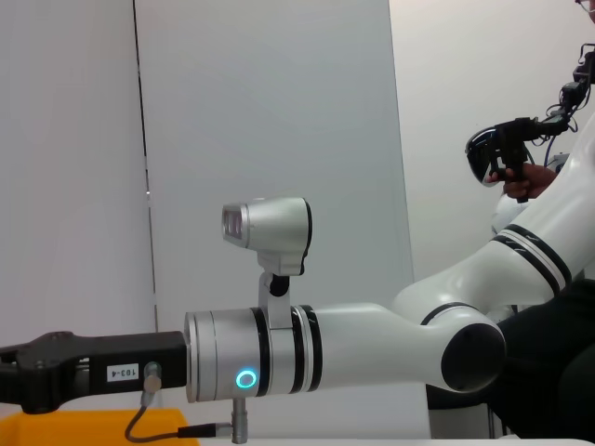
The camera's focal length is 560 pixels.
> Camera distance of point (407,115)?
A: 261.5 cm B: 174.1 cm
A
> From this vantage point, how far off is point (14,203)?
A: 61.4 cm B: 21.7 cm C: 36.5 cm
A
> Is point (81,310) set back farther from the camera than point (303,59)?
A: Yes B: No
B
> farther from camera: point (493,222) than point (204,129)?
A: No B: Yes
B
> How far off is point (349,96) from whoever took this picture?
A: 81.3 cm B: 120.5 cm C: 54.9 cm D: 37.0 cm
A
